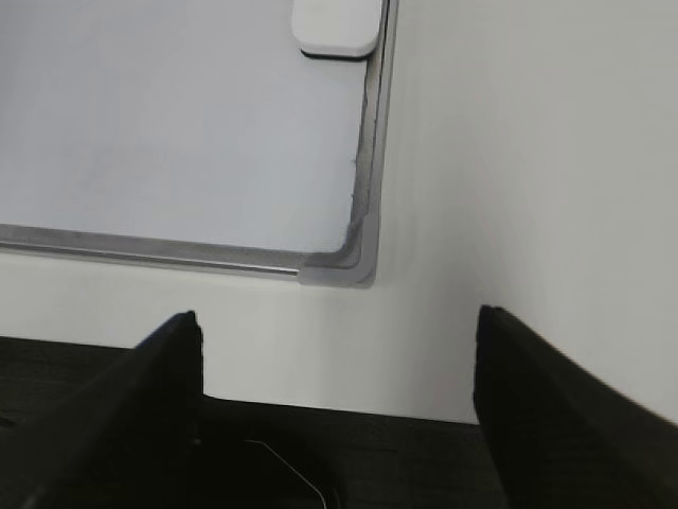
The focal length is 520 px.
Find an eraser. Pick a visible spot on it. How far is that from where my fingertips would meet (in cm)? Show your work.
Where the fingertips would meet: at (336, 344), depth ≈ 12.1 cm
Eraser: at (336, 27), depth ≈ 38.3 cm
Forward = object depth - fingertip depth = 38.3 - 12.1 = 26.2 cm
Right of the fingertips ≈ -0.3 cm
Down from the fingertips ≈ -17.8 cm
Distance = √(forward² + right² + down²) = √(26.2² + (-0.3)² + (-17.8)²) = 31.7 cm
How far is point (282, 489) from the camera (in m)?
1.026
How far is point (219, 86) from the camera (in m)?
0.380
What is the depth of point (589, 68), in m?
0.368
